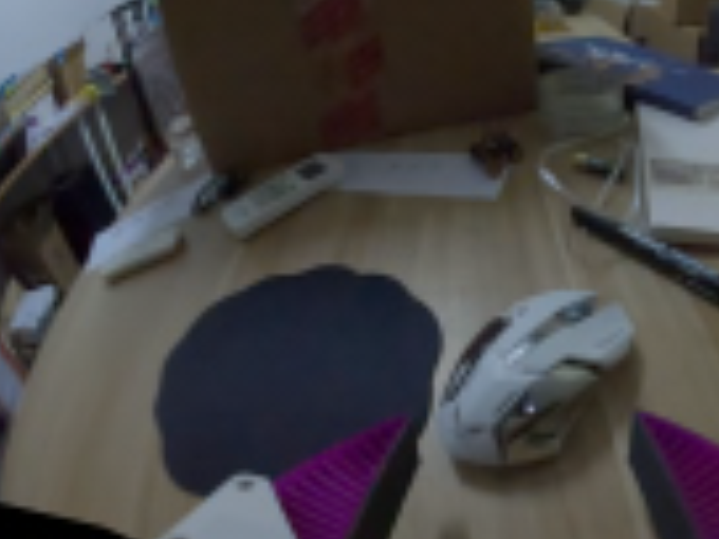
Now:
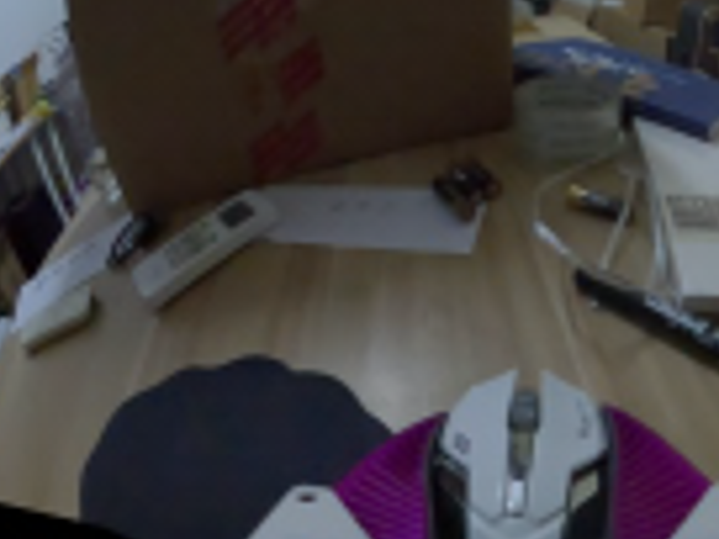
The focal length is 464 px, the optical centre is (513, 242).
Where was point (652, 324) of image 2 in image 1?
[625, 246]
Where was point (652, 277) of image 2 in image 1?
[630, 214]
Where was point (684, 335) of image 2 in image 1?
[648, 253]
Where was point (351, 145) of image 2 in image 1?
[405, 121]
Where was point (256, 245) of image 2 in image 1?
[328, 193]
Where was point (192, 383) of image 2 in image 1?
[276, 285]
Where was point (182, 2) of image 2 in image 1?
[266, 2]
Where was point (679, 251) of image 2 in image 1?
[653, 196]
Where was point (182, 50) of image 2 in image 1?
[266, 40]
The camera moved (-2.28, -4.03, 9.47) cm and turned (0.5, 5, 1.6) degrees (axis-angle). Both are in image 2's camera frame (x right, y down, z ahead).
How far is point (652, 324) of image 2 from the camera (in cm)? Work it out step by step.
Match in image 1: (625, 246)
Lens distortion: small
Corrected for the turn = (625, 246) rotated by (-0.5, -5, -1.6) degrees = (583, 247)
Shift in y = 247 - 324 = -77 px
Pixels from centre = 247 - 242 = 5 px
Depth = (focal length · move down - pixels from centre · move ahead) / shift = (464 · (-4.03) - 5 · 9.47) / (-77) = (-1869.92 - 47.35) / (-77) = -1917.27 / (-77) = 24.9 cm
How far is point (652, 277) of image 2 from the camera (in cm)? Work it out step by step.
Match in image 1: (630, 214)
Lens distortion: small
Corrected for the turn = (630, 214) rotated by (-0.5, -5, -1.6) degrees = (587, 216)
Shift in x = 587 - 652 = -65 px
Pixels from centre = 587 - 513 = 74 px
Depth = (focal length · move right - pixels from centre · move ahead) / shift = (464 · (-2.28) - 74 · 9.47) / (-65) = (-1057.92 - 700.78) / (-65) = -1758.7 / (-65) = 27.1 cm
